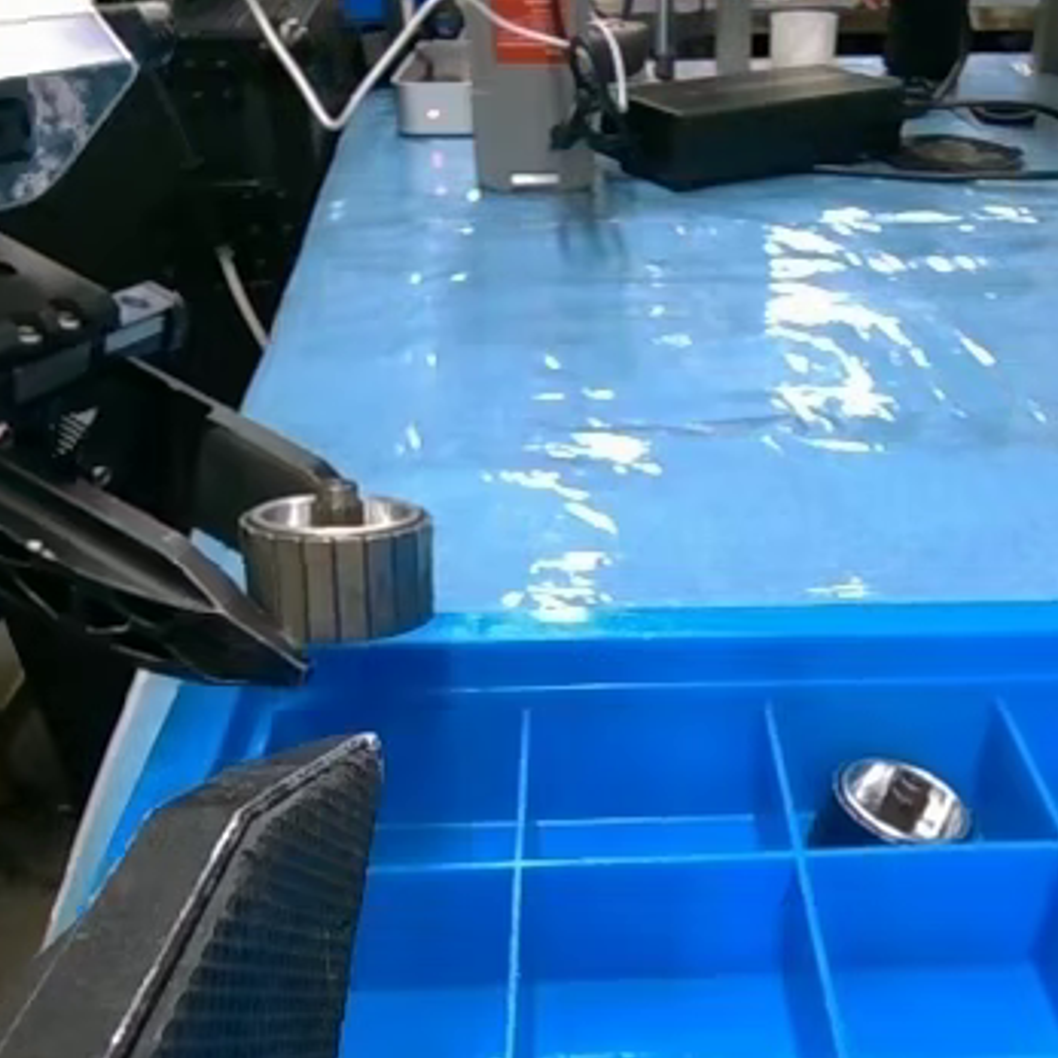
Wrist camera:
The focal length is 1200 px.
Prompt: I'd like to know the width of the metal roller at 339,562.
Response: 3.2cm

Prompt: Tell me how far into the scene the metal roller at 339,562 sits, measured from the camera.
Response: 20.5cm

